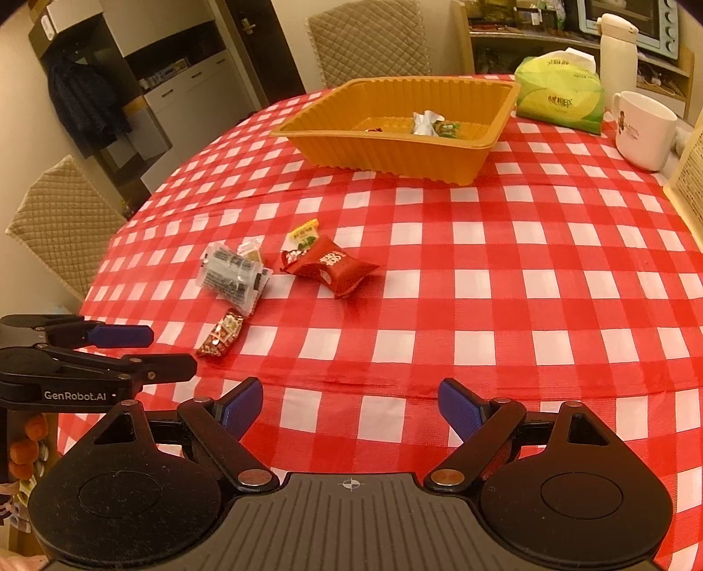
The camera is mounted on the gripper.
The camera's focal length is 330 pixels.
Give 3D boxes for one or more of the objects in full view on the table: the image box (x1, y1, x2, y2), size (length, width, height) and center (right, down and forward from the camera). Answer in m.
1. brown wrapped candy: [282, 236, 379, 299]; [0.076, 0.040, 0.027]; [-0.020, -0.014, 0.266] m

